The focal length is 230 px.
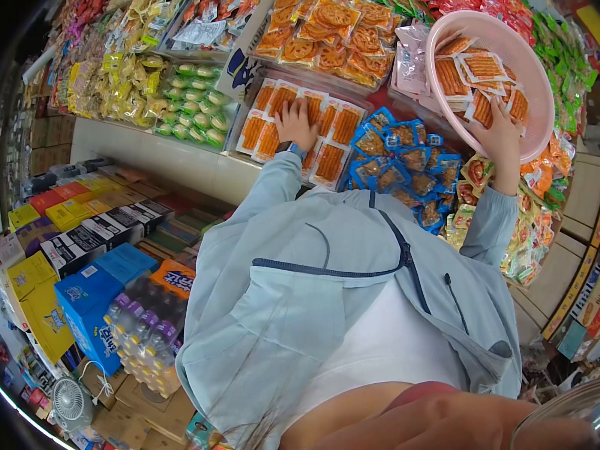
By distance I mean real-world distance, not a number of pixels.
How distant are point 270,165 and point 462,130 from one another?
0.387 metres

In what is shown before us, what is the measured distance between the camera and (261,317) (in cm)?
16.9

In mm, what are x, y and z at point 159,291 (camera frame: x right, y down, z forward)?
(-477, 216, 654)

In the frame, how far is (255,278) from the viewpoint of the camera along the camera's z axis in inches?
7.05

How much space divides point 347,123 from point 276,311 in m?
0.498

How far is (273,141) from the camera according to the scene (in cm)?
56.1

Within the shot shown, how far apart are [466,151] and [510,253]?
0.355 meters

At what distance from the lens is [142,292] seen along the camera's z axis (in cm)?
61.4

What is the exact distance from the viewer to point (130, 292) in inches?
23.30

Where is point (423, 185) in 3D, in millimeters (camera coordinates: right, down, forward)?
(291, -95, 491)

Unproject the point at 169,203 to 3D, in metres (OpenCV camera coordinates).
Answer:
(-0.836, -0.140, 1.312)

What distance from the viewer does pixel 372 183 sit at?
513 millimetres

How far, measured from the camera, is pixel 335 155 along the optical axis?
559 mm

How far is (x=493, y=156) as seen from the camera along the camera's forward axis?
269 millimetres

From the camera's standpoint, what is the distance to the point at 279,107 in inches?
21.22

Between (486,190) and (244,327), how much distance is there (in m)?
0.412
